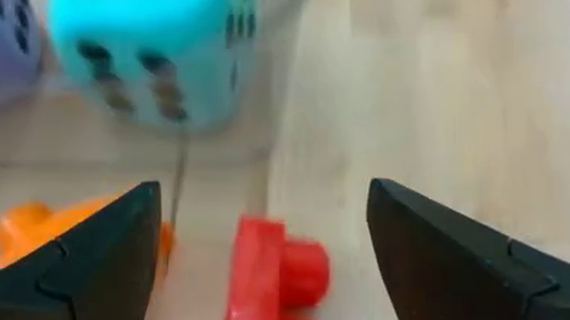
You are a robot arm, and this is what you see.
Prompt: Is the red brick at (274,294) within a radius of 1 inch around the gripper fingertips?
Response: no

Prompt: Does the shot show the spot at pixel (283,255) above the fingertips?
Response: no

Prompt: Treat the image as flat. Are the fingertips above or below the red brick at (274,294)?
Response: above

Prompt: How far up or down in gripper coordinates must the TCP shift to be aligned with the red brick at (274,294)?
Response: down by 2.6 inches

